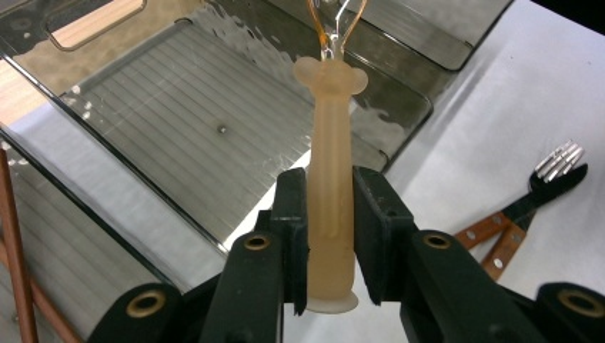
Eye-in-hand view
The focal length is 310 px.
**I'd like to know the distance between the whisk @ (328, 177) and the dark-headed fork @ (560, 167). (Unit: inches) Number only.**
11.7

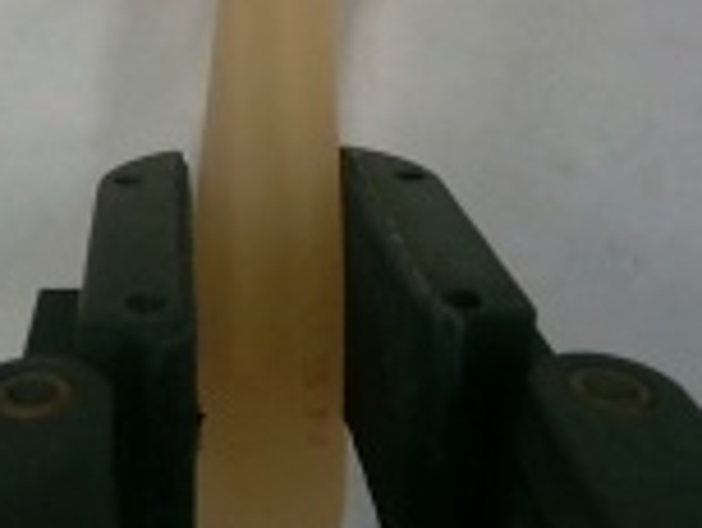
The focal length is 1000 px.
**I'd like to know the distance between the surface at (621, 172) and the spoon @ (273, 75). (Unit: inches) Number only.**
2.2

